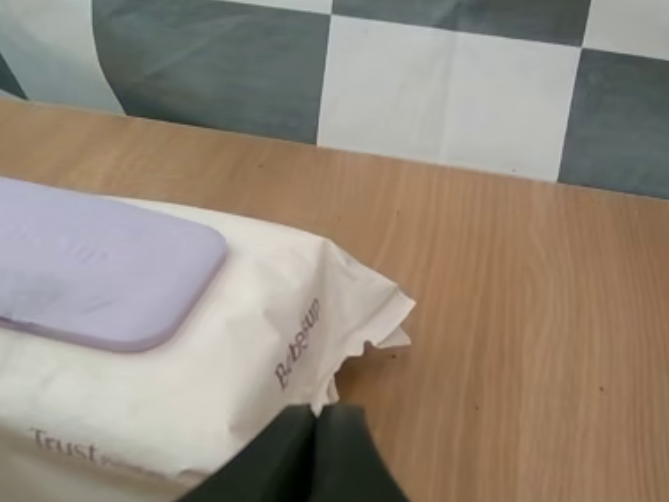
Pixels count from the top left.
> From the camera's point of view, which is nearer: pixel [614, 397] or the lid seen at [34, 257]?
Going with the lid seen at [34, 257].
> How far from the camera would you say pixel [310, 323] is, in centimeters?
It's 23.4 centimeters away.
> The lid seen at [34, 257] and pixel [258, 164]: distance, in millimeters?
Close to 218 millimeters.
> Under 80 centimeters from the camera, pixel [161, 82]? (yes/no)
yes
